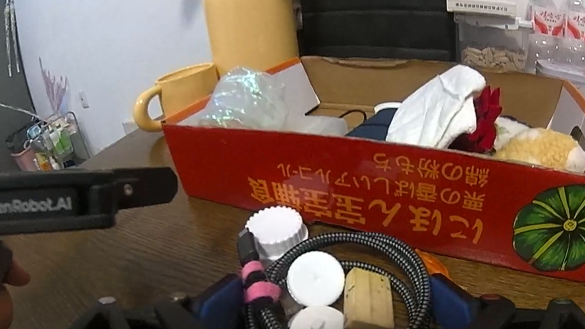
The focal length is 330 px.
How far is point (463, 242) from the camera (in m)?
0.175
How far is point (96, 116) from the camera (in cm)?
120.7
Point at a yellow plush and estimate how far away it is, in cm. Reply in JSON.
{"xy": [537, 146], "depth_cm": 17.8}
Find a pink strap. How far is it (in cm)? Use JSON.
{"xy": [269, 290], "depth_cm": 13.0}
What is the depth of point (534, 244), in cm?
15.4
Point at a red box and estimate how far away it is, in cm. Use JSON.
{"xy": [456, 204], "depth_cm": 16.2}
